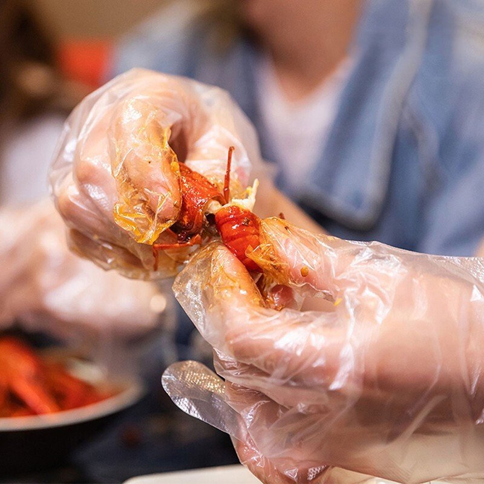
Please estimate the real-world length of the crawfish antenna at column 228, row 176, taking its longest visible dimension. Roughly 25 mm
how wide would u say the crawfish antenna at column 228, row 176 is Roughly 2 mm
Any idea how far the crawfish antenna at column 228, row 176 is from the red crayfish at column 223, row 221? Roughly 30 mm
